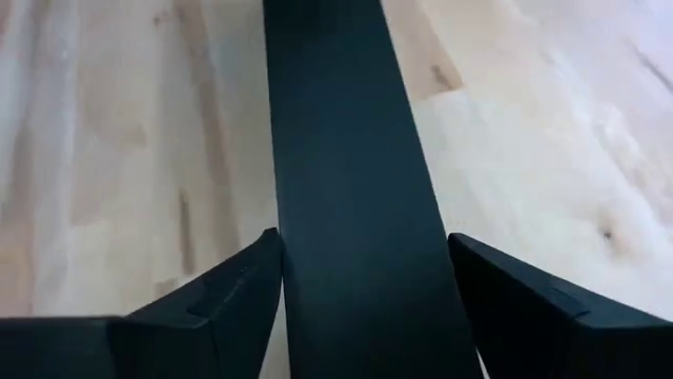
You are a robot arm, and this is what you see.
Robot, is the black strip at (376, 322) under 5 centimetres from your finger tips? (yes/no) yes
